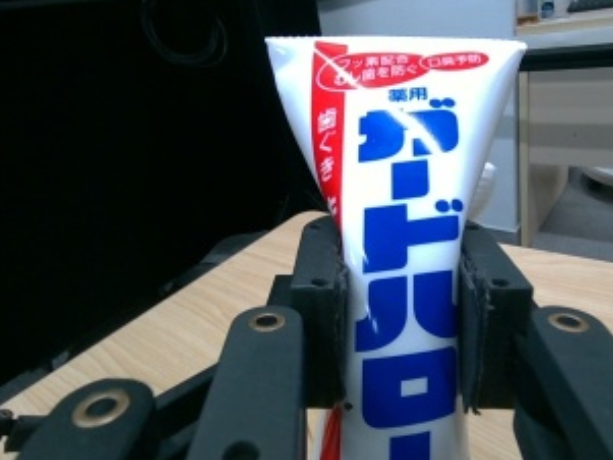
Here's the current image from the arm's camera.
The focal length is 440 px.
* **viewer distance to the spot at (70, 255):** 50 in
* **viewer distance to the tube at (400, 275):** 3 in
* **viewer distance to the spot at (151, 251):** 56 in
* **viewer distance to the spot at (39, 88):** 44 in
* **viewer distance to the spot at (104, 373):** 18 in
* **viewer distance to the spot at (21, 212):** 45 in
